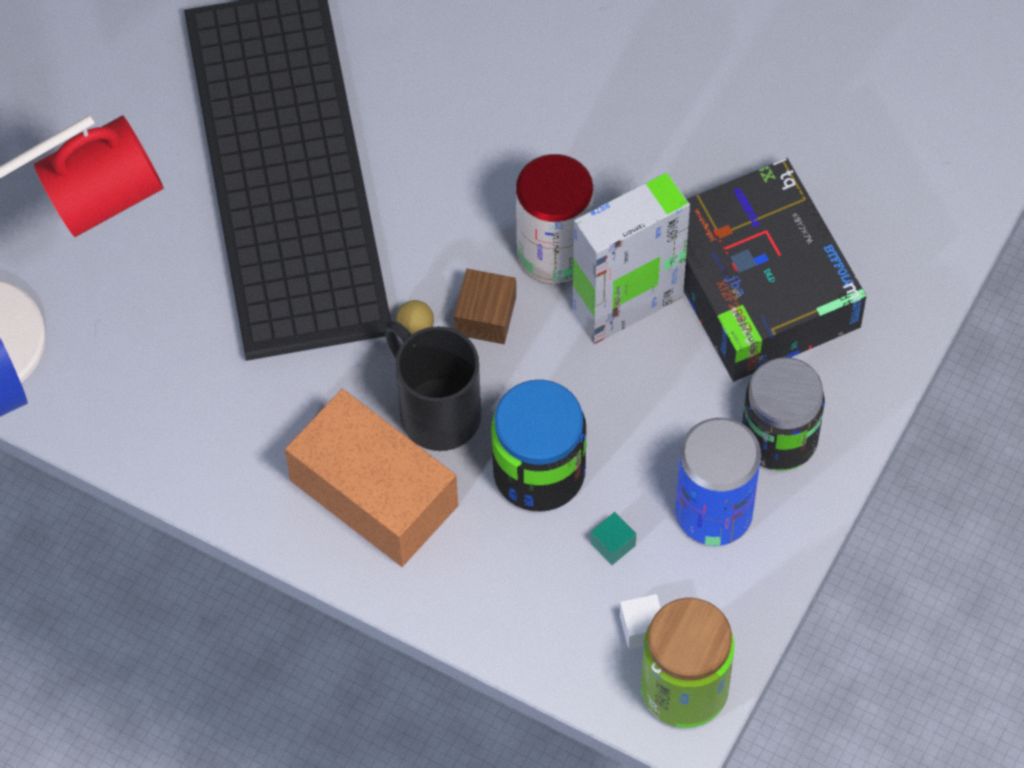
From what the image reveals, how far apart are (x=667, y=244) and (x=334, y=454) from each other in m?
0.331

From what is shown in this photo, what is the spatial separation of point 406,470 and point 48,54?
56.1 centimetres

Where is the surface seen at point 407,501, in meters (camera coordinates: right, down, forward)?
(-0.087, 0.097, 2.834)

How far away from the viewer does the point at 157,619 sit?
3700mm

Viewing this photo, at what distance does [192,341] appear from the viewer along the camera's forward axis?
9.762 ft

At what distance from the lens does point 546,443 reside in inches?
110.63

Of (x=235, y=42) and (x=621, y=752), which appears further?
(x=235, y=42)

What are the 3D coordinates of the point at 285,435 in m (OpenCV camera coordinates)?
(-0.194, 0.044, 2.935)

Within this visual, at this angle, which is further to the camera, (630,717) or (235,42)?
(235,42)

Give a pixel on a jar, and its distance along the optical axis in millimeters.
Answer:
(785, 412), 2833 millimeters

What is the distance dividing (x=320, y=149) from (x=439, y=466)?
0.353 metres

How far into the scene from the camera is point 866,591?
370.6 centimetres

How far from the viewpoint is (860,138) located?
10.031 feet

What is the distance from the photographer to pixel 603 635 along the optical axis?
285.2 centimetres

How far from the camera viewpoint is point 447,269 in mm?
3004

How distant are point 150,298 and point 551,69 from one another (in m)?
0.421

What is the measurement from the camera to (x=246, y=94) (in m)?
3.066

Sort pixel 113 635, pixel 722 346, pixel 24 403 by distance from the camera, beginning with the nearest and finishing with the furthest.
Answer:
pixel 24 403 < pixel 722 346 < pixel 113 635
